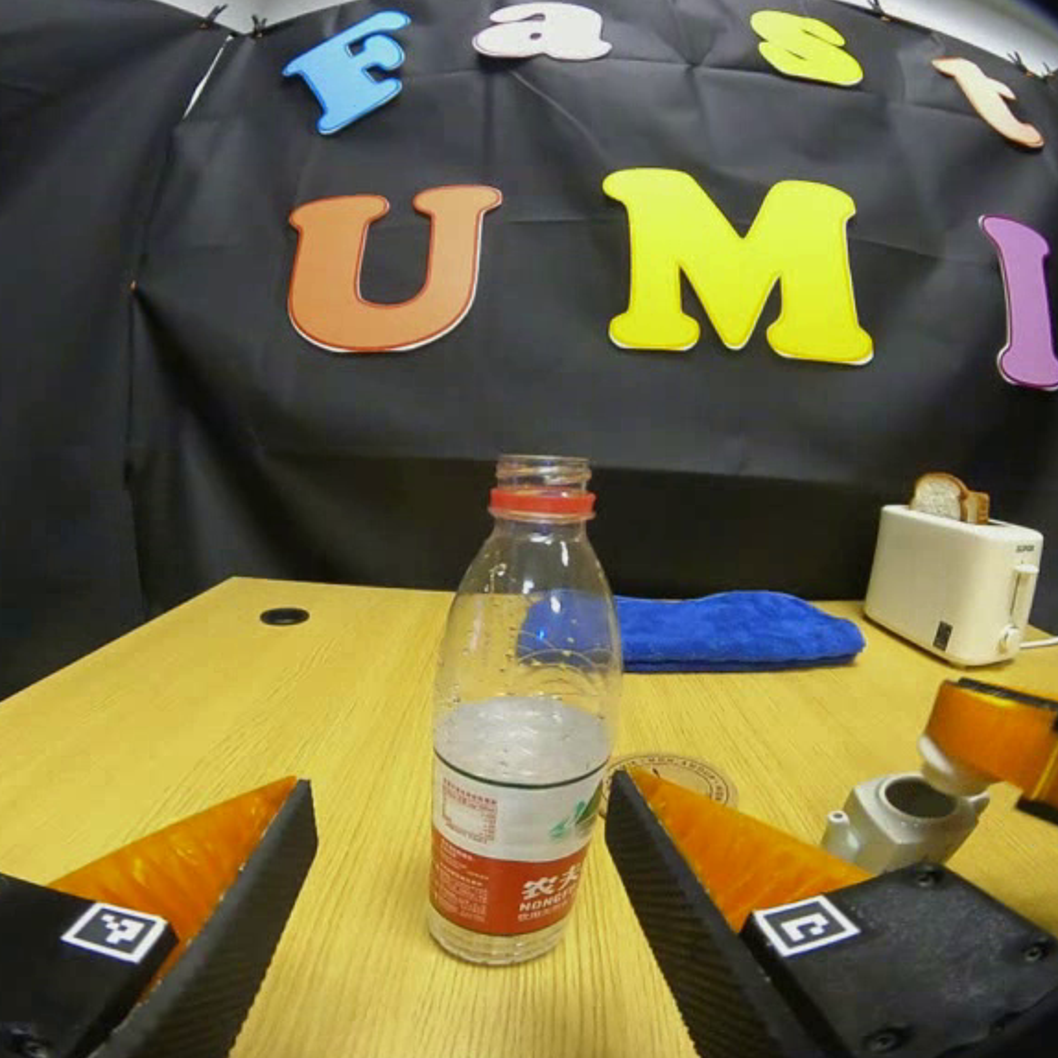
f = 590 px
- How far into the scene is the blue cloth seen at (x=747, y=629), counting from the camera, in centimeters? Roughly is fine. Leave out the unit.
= 49
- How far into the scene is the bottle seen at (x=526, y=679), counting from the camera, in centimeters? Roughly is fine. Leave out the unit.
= 15
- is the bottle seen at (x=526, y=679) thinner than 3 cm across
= no
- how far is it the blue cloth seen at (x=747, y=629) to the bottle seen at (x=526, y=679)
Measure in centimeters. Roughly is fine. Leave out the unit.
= 42
